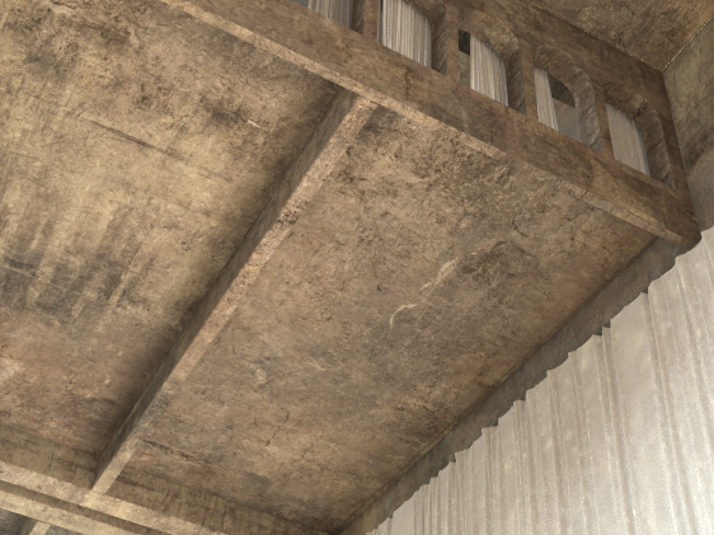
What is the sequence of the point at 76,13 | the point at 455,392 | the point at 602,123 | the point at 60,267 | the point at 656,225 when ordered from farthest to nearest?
the point at 455,392, the point at 60,267, the point at 602,123, the point at 656,225, the point at 76,13

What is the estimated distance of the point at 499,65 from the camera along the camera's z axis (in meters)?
11.7

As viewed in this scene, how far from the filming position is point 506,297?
1216 centimetres

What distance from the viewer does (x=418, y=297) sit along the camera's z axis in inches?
481

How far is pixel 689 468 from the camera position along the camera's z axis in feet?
30.8

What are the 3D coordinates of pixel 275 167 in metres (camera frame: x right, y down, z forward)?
(-0.80, -0.97, 10.99)

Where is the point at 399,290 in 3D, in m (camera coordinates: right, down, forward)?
(0.46, 0.25, 12.14)

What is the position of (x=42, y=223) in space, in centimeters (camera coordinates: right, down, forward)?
(-330, -47, 1162)

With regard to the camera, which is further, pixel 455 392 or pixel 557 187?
pixel 455 392

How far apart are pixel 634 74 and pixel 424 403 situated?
4.42 m

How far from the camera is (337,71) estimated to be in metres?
9.51

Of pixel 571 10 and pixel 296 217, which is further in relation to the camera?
pixel 571 10

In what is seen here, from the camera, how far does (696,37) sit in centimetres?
1234

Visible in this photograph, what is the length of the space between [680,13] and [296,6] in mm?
4603

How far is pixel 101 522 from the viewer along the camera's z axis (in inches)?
581

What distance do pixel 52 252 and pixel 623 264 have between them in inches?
237

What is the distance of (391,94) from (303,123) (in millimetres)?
1219

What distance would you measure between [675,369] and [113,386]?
6.77m

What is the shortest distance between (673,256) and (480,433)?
3.32 meters

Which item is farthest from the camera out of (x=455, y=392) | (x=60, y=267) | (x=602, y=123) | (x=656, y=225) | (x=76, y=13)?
(x=455, y=392)

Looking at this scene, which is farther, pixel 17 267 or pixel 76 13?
pixel 17 267

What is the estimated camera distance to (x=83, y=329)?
12.8m

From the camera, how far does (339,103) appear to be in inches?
401
